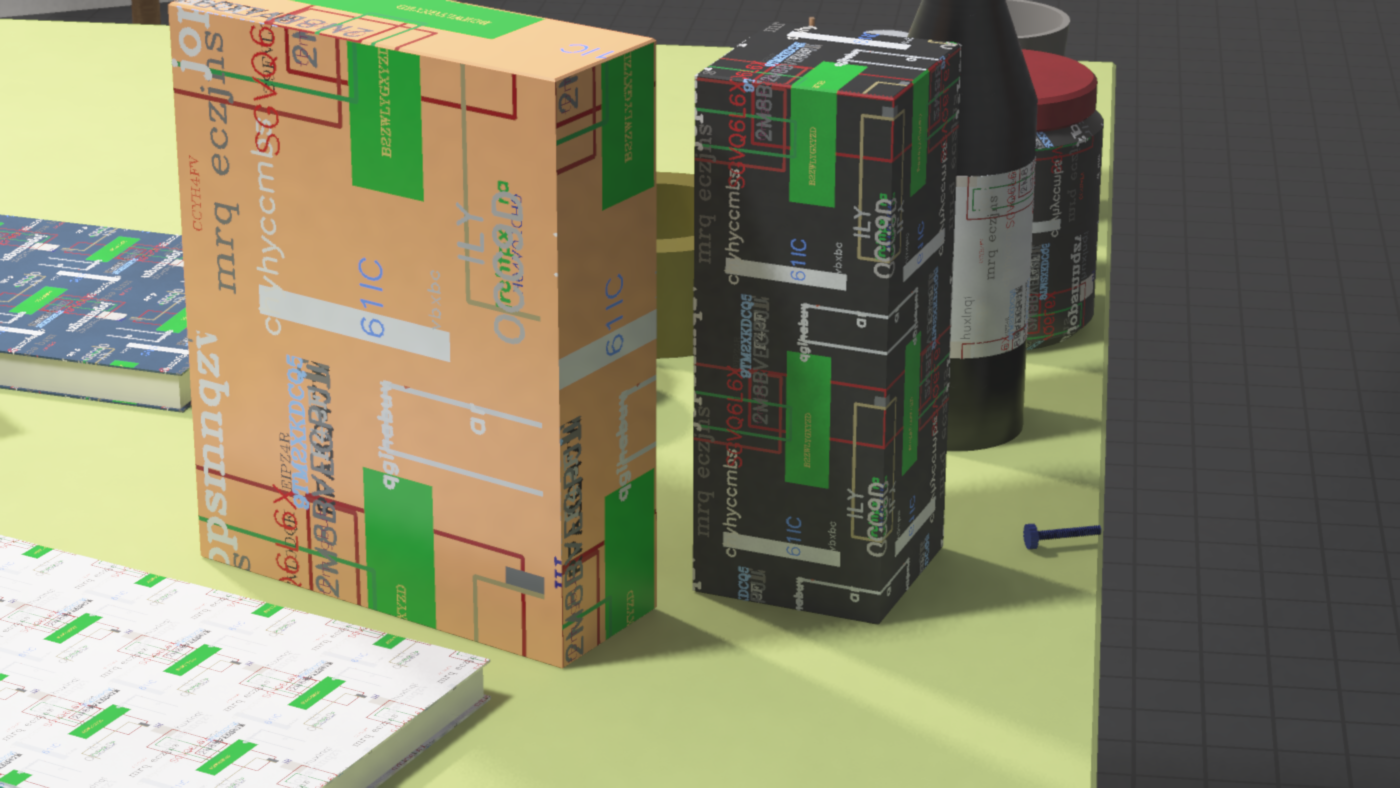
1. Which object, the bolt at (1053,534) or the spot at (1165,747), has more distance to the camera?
spot at (1165,747)
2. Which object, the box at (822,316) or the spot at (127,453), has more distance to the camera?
spot at (127,453)
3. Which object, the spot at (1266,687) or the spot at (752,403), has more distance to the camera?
spot at (1266,687)
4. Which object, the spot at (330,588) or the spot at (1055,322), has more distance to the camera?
spot at (1055,322)
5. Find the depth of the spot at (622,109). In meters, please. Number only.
1.08
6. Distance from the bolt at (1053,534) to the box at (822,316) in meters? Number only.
0.15
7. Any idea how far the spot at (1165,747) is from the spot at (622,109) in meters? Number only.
1.41
